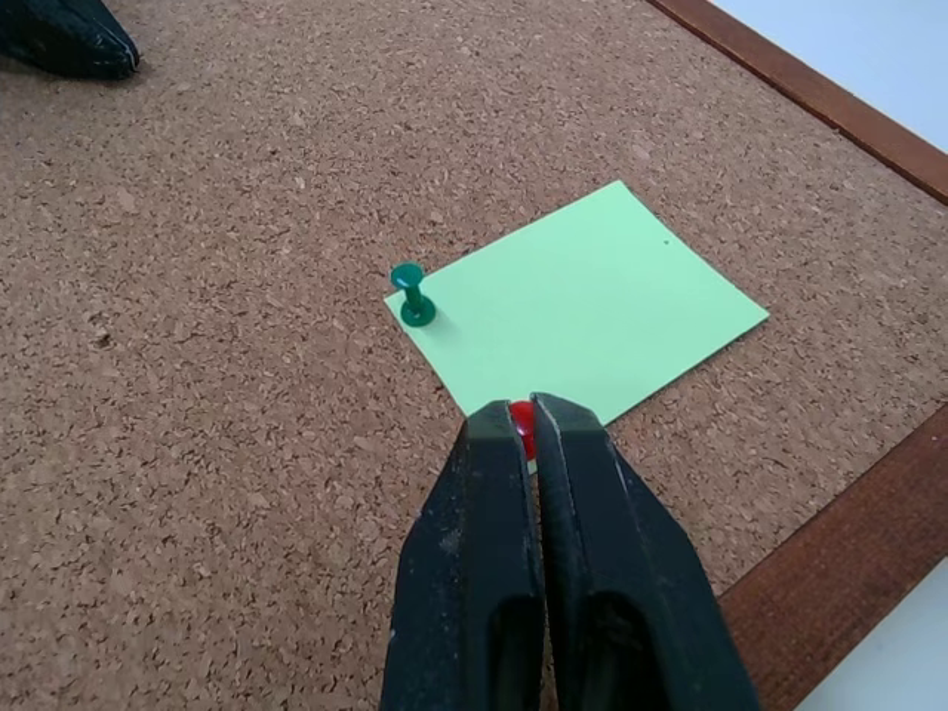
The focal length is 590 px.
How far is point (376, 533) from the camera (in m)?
0.101
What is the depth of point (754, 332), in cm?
13.2
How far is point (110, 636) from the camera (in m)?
0.089
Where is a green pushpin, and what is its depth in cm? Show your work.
Location: (412, 294)
Endpoints: (403, 264), (422, 325)
Span in the image = √((422 - 403)² + (325 - 264)²) = 64 px
Physical span ≈ 1.4 cm
Depth = focal length × physical span / span in the image = 590 × 1.4 / 64 = 12.9 cm
